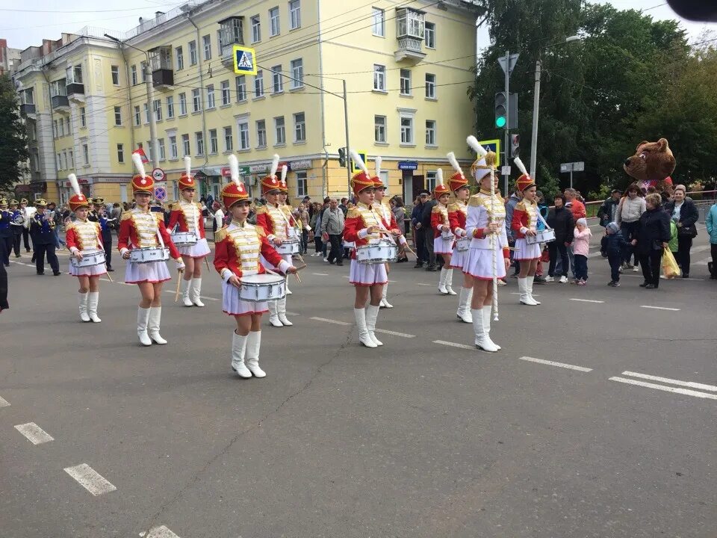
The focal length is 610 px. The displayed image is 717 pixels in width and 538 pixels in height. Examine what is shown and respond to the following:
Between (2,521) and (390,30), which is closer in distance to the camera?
(2,521)

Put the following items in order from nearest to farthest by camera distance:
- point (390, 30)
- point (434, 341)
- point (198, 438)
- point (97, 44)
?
point (198, 438)
point (434, 341)
point (390, 30)
point (97, 44)

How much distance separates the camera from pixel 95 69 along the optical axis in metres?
48.7

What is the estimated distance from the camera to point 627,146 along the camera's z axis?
32.9 meters

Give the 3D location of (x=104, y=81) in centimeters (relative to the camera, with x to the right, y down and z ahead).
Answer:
(-2069, -1522, 4925)

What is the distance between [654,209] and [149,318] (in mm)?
9233

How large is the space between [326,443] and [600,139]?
37.1 m

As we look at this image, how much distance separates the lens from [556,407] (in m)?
5.10

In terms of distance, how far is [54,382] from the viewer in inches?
244

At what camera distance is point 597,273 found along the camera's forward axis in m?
13.6

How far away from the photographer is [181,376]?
6316 mm

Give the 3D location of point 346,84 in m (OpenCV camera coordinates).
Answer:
(-0.69, -10.37, 34.09)

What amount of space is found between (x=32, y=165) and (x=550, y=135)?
168 ft

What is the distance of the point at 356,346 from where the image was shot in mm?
7461

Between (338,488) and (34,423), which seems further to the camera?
(34,423)

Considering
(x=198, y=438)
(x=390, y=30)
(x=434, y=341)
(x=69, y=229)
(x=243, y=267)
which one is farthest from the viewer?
(x=390, y=30)

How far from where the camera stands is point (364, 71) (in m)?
35.1

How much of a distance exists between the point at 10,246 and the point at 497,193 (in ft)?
52.5

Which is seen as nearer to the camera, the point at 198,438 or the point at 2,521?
the point at 2,521

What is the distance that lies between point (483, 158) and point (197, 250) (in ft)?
18.2

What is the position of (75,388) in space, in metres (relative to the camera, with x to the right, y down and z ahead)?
(-2.78, 1.18, 5.96)

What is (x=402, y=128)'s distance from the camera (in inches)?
1491

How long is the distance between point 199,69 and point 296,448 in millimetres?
40740
